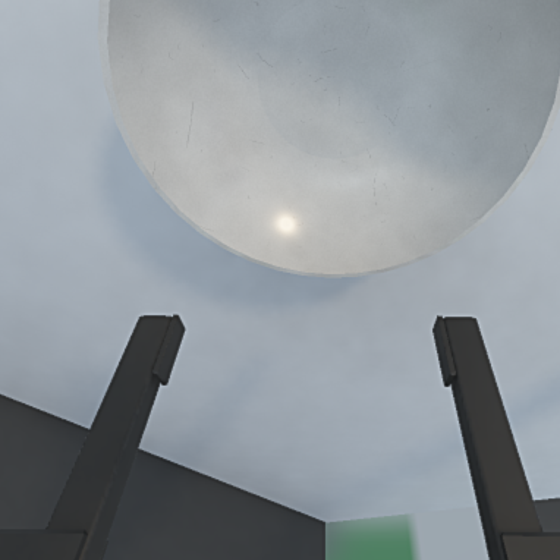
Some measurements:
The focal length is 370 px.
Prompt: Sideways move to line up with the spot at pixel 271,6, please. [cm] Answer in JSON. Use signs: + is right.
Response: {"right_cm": -1.7}

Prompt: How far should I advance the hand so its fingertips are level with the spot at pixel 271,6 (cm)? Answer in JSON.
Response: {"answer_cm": 10.8}

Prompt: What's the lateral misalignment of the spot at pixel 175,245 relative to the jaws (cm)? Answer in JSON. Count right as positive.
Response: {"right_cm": -10.4}

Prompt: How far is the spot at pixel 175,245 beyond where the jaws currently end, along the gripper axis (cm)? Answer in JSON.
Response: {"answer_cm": 10.9}

